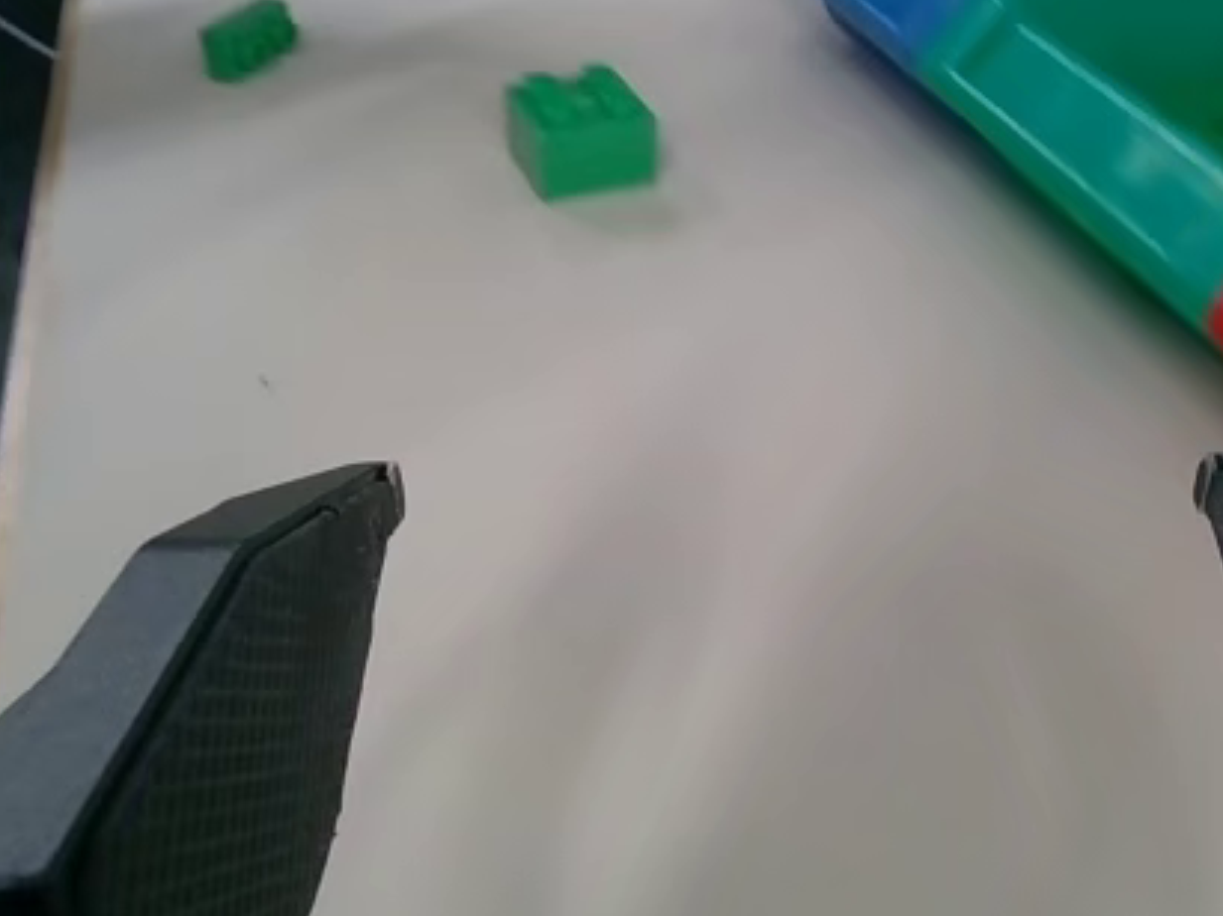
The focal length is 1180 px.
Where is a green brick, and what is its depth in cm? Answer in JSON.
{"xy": [584, 135], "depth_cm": 29.2}
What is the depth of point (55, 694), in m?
0.06
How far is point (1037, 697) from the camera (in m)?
0.18
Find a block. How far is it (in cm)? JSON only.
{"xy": [254, 34], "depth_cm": 34.1}
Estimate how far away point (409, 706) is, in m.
0.18
